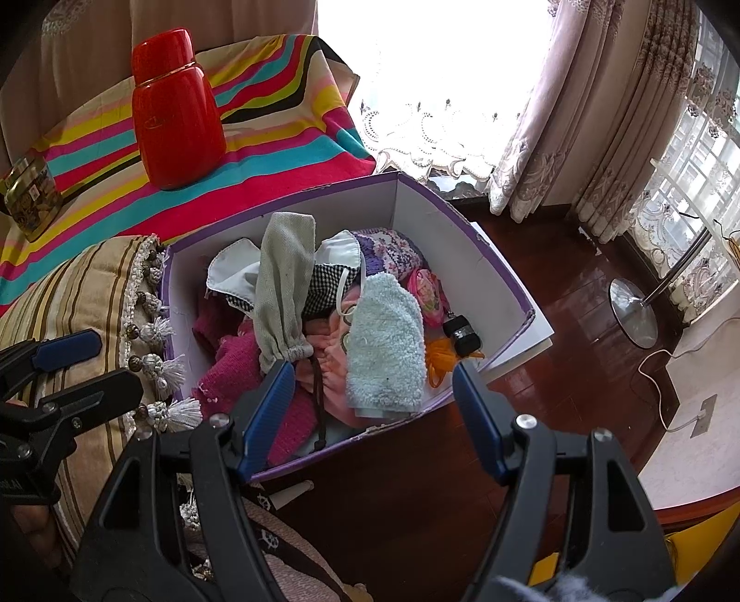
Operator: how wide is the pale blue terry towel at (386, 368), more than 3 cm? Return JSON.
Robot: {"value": true}
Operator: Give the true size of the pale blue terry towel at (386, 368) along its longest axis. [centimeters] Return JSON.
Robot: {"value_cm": 11.0}
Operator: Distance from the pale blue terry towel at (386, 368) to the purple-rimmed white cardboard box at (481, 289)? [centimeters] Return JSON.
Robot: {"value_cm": 16.8}
